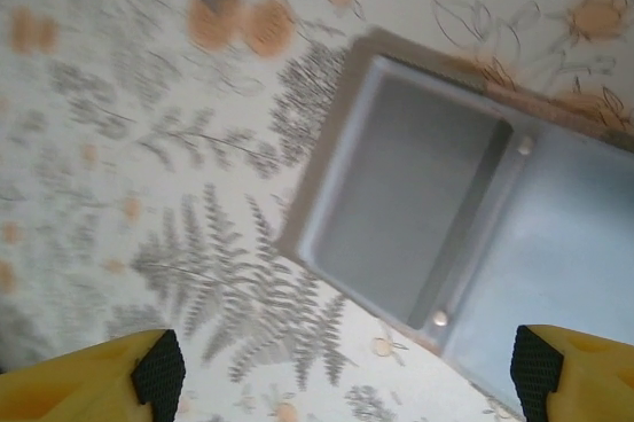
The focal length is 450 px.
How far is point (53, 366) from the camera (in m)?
0.074
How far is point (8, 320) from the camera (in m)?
0.367
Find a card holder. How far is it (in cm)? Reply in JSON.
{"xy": [468, 209], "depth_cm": 16.0}
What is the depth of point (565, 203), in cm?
14.4
